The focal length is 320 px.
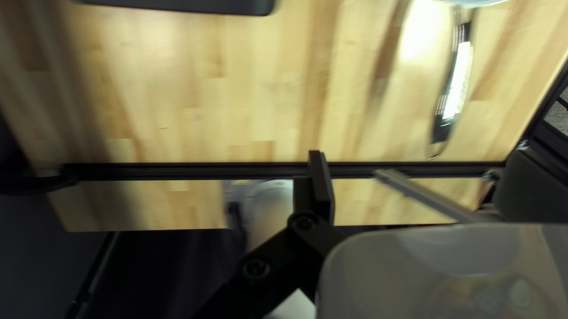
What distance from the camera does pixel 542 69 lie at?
0.438 metres

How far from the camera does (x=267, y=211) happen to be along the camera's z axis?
474mm

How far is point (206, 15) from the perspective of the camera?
0.368 metres

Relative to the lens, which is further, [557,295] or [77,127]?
[77,127]

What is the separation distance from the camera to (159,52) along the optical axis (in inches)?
15.34

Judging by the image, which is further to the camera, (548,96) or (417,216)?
(417,216)

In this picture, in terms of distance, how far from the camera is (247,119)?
0.454 metres

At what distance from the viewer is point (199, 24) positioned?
37.3 cm

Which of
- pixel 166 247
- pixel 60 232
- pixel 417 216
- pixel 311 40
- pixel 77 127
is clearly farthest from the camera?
pixel 166 247

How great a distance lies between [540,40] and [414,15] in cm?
18.1

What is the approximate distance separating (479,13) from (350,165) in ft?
0.866

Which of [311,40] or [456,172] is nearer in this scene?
[311,40]

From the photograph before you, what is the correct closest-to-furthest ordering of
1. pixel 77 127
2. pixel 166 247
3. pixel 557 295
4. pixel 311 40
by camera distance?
1. pixel 557 295
2. pixel 311 40
3. pixel 77 127
4. pixel 166 247

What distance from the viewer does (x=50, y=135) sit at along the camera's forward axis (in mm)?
449

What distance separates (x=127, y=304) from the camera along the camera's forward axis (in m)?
0.763

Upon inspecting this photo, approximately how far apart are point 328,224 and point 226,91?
35.6 centimetres

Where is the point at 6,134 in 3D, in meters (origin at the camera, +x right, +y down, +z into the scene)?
(-0.447, -0.047, 0.506)

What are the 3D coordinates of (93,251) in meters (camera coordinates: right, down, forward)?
(-0.491, 0.228, 0.811)

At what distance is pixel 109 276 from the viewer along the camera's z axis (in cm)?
81.2

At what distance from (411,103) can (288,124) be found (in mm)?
182

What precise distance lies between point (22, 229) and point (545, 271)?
0.725m

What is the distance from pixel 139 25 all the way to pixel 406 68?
13.36 inches

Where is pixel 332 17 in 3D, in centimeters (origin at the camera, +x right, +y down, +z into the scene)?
(5.8, -17.5, 37.9)
